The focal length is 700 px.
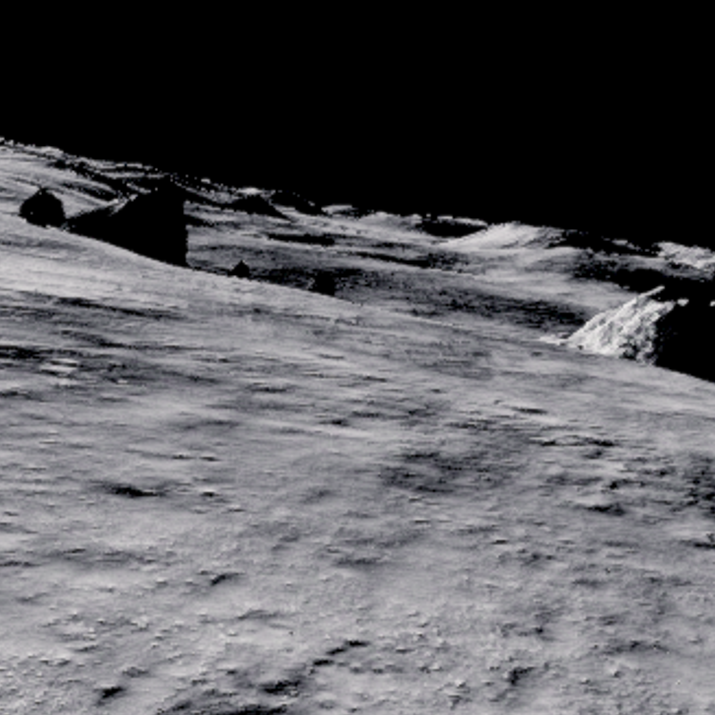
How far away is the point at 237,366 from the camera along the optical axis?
22761mm

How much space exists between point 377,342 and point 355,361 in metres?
5.19

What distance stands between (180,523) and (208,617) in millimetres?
2753

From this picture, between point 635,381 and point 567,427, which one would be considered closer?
point 567,427

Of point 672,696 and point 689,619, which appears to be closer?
point 672,696

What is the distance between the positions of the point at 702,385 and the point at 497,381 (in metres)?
15.2

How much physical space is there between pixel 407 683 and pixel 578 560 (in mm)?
5626

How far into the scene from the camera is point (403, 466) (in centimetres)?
1597

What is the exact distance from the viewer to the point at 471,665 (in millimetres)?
8541

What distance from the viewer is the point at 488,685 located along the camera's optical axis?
8.19 m

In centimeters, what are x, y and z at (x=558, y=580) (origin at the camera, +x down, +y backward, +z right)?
(375, -1147, 335)

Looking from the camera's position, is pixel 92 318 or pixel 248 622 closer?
pixel 248 622

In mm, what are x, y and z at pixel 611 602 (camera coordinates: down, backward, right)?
(3958, -11006, 4063)

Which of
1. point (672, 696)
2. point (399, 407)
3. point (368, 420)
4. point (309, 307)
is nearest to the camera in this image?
point (672, 696)

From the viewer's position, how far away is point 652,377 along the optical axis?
3611 cm

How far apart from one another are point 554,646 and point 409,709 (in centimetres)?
282

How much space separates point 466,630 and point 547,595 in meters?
2.11

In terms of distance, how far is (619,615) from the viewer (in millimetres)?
10603

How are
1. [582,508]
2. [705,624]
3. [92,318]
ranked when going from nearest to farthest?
1. [705,624]
2. [582,508]
3. [92,318]

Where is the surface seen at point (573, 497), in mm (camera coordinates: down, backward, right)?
(3281, -15985, 4992)

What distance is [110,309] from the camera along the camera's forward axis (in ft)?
93.2

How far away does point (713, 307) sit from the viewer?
46.0 meters

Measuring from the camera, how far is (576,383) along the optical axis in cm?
3024
